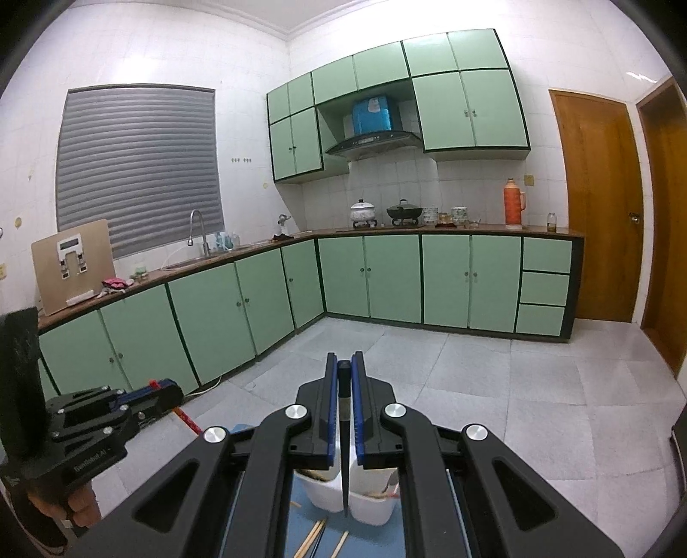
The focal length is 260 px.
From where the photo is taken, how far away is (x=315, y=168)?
2228mm

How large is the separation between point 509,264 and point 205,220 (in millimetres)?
2346

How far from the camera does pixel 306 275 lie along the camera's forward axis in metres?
2.271

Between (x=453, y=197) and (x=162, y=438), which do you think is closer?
(x=162, y=438)

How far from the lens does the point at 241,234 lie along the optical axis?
226.9 centimetres

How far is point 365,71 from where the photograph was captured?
162.9 cm

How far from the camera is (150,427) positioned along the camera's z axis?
1.085 meters

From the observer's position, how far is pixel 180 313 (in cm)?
132.8

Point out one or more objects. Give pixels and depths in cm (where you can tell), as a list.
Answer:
- cupboards [391, 279]: 207.1 cm
- flask [512, 203]: 144.6 cm
- white plastic holder [369, 509]: 27.0 cm
- tapered black chopstick [345, 451]

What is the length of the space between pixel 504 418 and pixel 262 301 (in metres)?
1.701

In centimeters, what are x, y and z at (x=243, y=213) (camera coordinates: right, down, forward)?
(-93.4, -73.1, 226.2)

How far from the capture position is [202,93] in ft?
5.296

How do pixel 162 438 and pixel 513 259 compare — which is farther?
pixel 513 259

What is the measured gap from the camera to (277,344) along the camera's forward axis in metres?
2.098

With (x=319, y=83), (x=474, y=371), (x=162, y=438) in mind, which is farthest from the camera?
(x=319, y=83)

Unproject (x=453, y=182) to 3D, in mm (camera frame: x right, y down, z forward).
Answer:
(969, -974, 2045)

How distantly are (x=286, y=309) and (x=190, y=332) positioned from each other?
2.754 ft

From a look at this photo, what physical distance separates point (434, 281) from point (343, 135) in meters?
1.756
